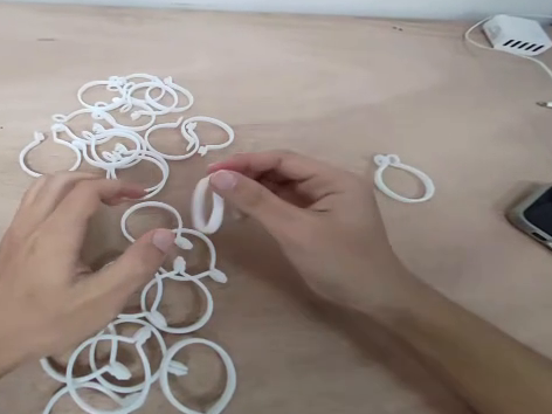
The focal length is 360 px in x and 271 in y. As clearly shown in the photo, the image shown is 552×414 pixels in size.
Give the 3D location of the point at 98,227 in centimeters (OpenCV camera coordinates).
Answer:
(-12.0, 2.4, 24.2)

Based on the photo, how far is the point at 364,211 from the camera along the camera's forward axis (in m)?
0.216

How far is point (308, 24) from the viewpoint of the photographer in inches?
17.91

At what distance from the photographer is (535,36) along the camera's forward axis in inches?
22.53

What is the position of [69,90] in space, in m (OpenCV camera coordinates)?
(-0.179, -0.136, 0.277)

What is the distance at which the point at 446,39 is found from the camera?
0.537 metres

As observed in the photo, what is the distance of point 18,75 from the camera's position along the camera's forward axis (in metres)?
0.258

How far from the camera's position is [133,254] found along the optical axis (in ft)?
0.563

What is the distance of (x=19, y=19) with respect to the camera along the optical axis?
28.0 cm

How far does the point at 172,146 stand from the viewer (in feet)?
1.003

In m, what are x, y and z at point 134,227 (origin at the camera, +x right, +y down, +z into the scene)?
(-0.097, 0.023, 0.255)

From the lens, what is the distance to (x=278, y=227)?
0.204m
